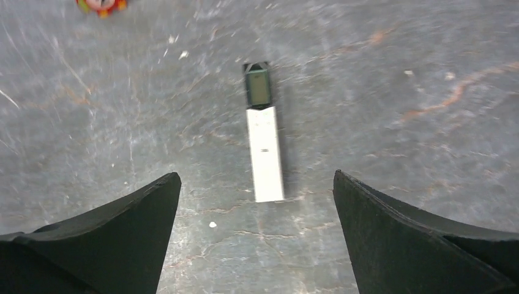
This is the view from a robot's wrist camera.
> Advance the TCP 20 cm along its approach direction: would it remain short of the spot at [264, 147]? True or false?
False
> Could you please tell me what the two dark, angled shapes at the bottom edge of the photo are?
They are the fingers of the gripper.
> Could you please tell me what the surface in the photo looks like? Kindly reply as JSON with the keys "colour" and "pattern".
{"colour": "grey", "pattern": "marbled, with pale speckles and brownish veins"}
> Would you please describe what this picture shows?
A slim object with a long white part and a dark end lies between two black gripper fingers, with part of a red and yellow item at the top edge.
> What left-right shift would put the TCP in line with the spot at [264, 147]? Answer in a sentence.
The off-center distance of the spot at [264, 147] from the gripper centerline is 0.9 cm to the right.
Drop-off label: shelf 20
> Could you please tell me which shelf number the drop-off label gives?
The drop-off label gives shelf 20.
